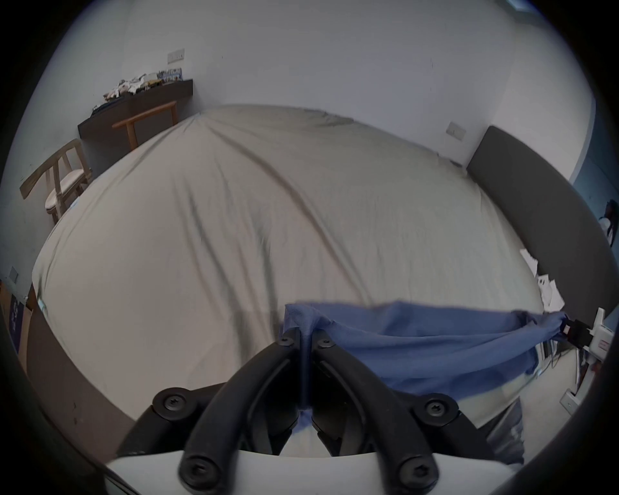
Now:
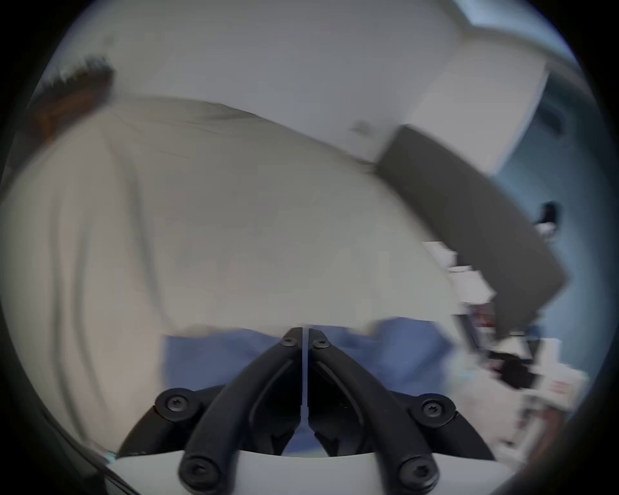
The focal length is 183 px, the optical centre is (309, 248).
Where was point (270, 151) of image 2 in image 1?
[386, 155]
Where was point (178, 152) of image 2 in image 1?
[308, 153]
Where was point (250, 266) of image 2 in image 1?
[426, 270]
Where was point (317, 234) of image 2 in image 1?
[456, 242]
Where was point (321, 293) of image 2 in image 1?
[470, 294]
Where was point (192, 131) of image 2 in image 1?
[305, 132]
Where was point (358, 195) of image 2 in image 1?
[466, 203]
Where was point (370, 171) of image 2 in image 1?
[463, 174]
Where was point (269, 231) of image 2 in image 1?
[426, 239]
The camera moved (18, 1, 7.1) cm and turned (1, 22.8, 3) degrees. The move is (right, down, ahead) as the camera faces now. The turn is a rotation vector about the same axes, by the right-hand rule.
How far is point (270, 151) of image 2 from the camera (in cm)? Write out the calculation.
Same point in image 1: (386, 155)
Lens distortion: too large to triangulate
Depth ≈ 69.2 cm
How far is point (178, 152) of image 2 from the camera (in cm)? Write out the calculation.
Same point in image 1: (308, 153)
Lens distortion: too large to triangulate
Depth ≈ 42.2 cm
